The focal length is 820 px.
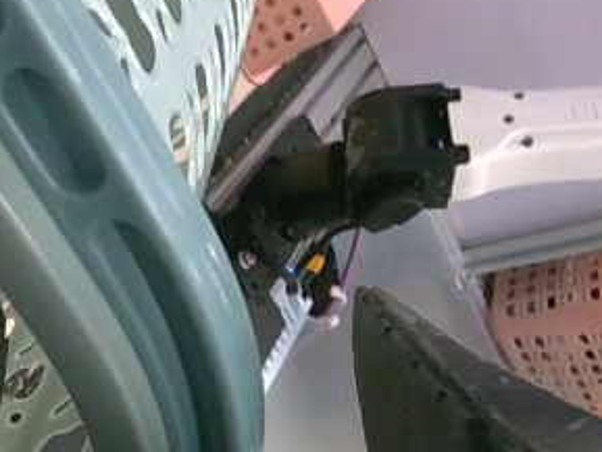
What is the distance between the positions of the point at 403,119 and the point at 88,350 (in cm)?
46.1

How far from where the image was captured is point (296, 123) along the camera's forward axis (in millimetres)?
690

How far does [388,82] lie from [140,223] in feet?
2.72

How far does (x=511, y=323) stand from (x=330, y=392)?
359 mm

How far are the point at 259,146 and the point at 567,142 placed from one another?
224mm

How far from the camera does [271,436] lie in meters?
0.57

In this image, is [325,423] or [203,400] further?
[325,423]

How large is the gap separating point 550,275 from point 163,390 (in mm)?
869

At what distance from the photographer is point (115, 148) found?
96 millimetres

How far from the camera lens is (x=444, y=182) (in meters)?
0.54

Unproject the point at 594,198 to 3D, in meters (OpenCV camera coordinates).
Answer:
(0.293, -0.028, 0.877)

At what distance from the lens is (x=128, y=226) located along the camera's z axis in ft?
0.33

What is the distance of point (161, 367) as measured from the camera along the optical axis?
0.11 m

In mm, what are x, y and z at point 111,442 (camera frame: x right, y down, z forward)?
(-26, 29, 109)

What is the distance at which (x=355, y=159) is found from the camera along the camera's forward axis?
1.833ft

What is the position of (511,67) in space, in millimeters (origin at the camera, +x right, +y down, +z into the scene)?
(207, -159, 849)

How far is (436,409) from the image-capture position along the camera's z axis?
101mm

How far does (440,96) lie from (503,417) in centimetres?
47.3

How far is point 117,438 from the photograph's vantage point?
4.26 inches
